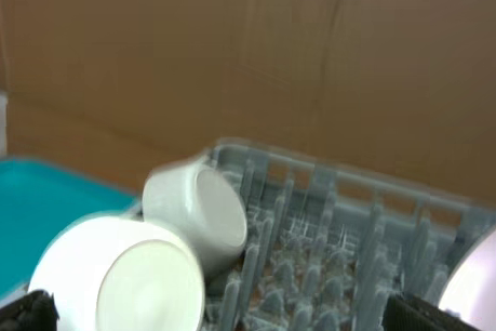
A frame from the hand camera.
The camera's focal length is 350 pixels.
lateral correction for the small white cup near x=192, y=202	Left.
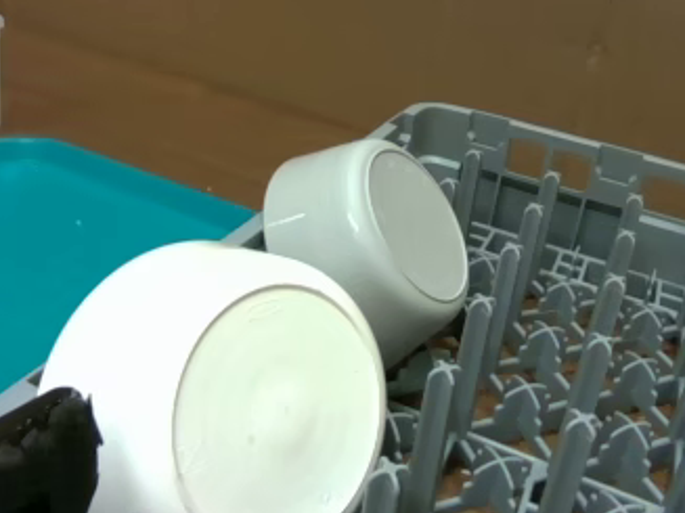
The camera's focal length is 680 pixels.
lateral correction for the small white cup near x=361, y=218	Left.
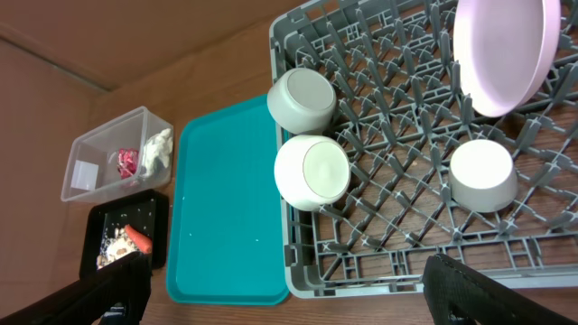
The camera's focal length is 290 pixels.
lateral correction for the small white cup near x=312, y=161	Right.
